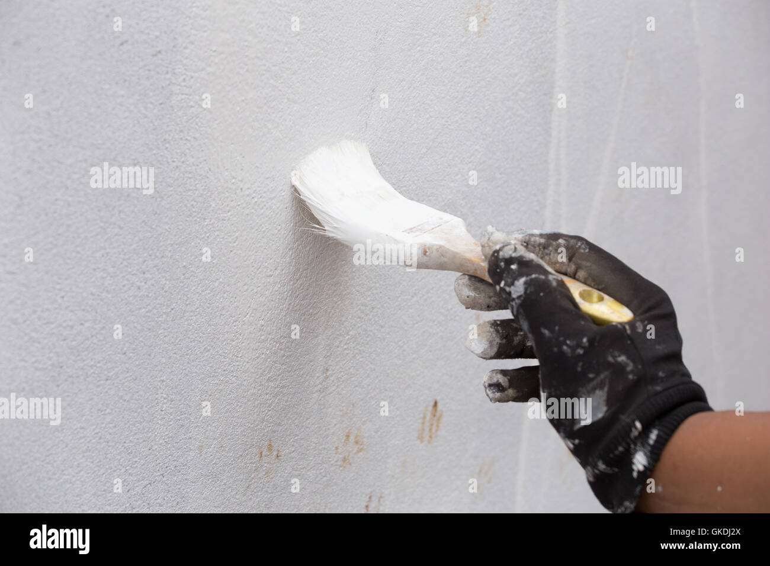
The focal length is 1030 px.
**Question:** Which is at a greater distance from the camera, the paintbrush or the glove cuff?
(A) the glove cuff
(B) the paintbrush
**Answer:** B

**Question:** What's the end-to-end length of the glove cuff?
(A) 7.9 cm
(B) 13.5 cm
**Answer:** A

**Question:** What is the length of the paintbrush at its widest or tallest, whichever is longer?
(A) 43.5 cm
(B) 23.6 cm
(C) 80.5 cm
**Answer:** B

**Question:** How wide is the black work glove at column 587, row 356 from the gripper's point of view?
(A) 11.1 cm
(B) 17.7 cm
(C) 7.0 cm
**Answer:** A

